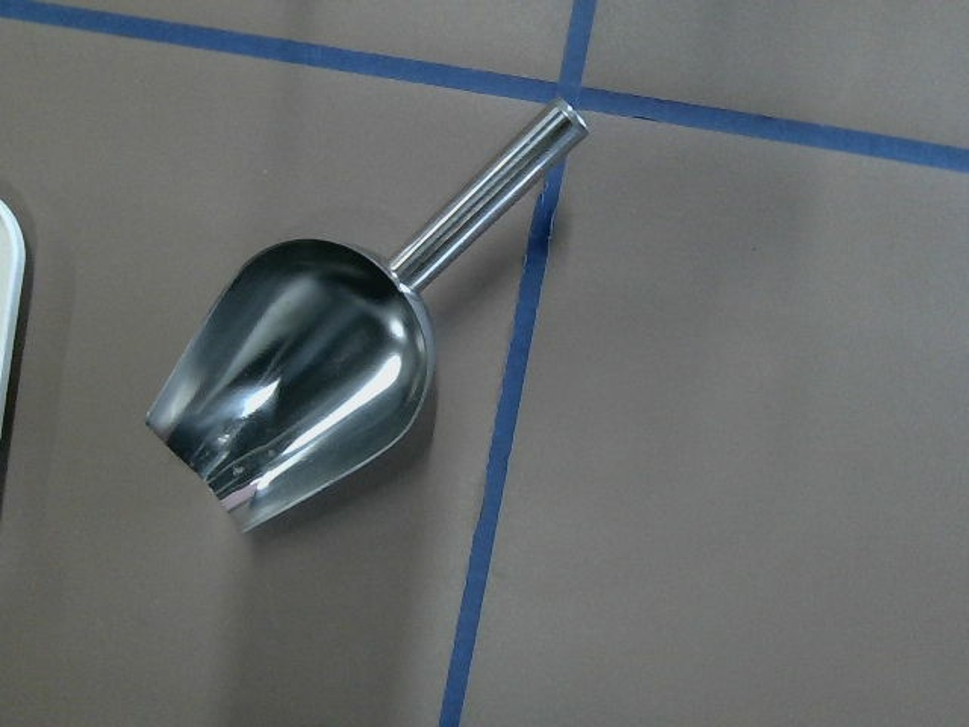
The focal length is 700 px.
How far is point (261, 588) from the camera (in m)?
0.324
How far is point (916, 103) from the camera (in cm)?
29.1
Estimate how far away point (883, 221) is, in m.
0.296
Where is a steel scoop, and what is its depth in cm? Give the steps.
Pixel: (305, 374)
Edges: (193, 470), (577, 115)
Apparent size = sqrt((577 - 193)^2 + (470 - 115)^2) = 523 px
Real size ≈ 21.6 cm
Distance = focal length * real size / apparent size = 700 * 21.6 / 523 = 28.9 cm
